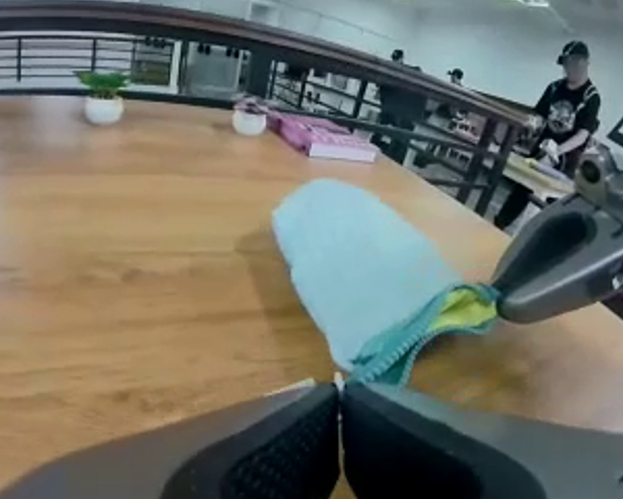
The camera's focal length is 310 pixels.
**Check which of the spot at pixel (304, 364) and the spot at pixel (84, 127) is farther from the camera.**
spot at pixel (84, 127)

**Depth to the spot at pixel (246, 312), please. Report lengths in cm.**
20

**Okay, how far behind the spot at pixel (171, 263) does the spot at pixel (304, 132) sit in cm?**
34

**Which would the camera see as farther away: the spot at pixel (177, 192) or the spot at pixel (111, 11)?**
spot at pixel (111, 11)

